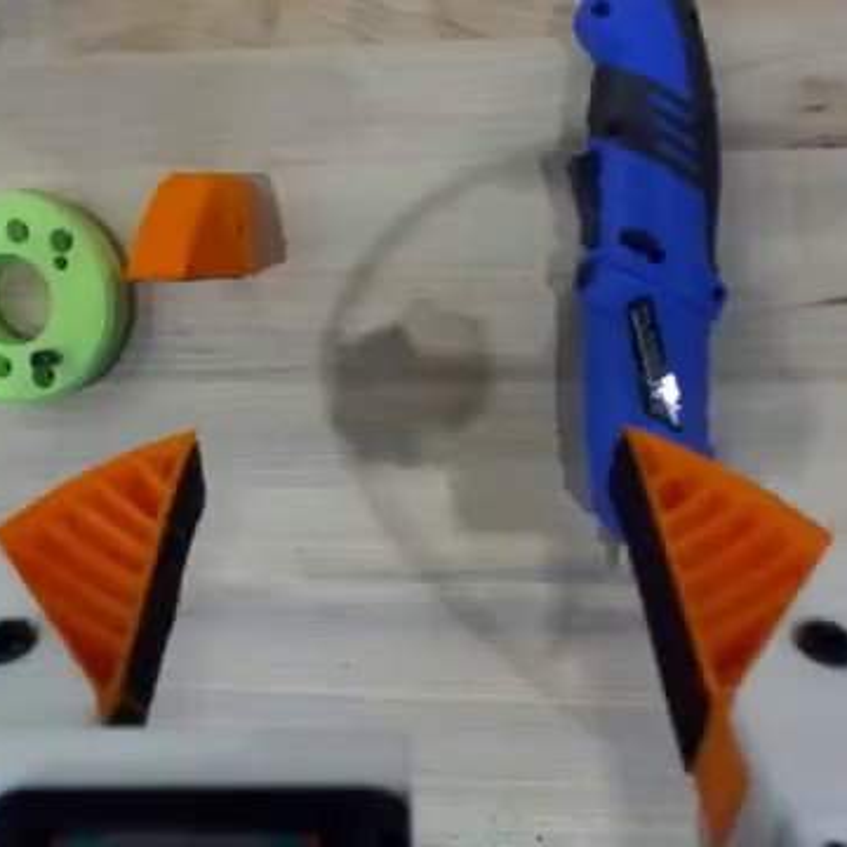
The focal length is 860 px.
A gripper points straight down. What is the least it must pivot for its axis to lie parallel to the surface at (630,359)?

Around 66°

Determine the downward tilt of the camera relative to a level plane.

Around 78°

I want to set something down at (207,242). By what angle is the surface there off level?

Around 90°

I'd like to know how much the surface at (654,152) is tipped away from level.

Around 3°

